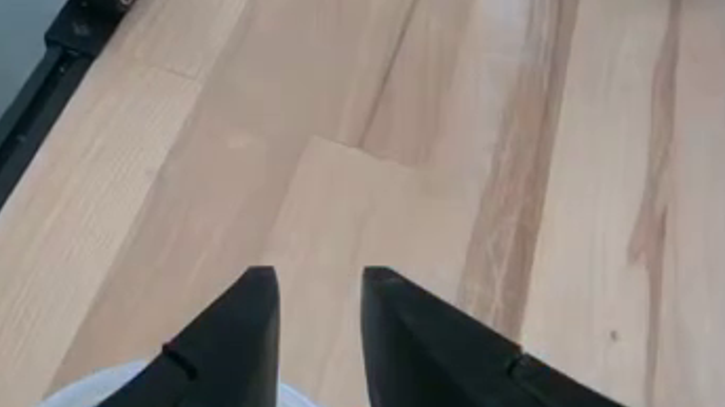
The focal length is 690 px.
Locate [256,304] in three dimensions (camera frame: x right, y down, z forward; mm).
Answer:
(-14, 13, 89)

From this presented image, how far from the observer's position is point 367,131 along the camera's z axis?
272 millimetres

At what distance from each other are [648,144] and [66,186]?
0.758 ft

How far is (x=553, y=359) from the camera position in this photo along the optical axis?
24.6cm

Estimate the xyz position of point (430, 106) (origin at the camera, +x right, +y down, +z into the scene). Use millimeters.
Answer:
(26, -39, 284)

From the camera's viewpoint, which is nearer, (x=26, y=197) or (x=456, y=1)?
(x=26, y=197)

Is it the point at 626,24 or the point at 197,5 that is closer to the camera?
the point at 197,5

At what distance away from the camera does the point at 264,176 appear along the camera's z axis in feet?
0.83

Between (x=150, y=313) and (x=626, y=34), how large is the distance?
0.24 metres

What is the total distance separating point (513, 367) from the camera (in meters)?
0.07

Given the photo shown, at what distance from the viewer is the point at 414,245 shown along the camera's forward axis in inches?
9.98

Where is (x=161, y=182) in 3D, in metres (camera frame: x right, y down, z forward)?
(-0.073, -0.008, 0.241)

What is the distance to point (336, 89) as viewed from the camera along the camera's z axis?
278 mm

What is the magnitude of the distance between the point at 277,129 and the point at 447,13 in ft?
0.33

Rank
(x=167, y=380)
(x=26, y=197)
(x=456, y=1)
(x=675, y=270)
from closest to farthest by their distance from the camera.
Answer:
(x=167, y=380) < (x=26, y=197) < (x=675, y=270) < (x=456, y=1)

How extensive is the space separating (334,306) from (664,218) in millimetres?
137

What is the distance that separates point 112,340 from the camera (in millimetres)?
212

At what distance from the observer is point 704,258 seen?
0.28m

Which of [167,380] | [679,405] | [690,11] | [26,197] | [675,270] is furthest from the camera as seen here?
[690,11]

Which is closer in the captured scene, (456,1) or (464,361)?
(464,361)

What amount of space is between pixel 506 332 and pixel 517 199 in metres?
0.05

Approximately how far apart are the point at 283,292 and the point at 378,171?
6.1 centimetres

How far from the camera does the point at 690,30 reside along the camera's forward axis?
337 millimetres
